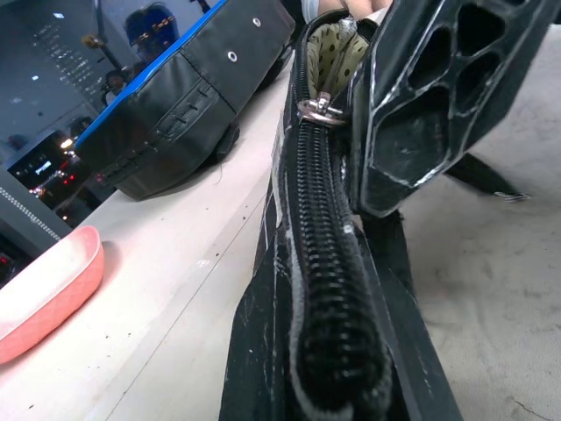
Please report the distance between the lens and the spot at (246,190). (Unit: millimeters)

Roughly 312 millimeters from the viewpoint.

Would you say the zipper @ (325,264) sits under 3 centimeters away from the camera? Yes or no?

No.

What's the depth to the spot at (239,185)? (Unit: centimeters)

32.8 centimeters or so.

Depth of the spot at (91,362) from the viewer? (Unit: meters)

Maybe 0.231 meters.

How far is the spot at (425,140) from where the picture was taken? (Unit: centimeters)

Approximately 6.2 centimeters.

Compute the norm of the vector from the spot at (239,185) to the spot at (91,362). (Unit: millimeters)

Straight line: 182 millimeters.

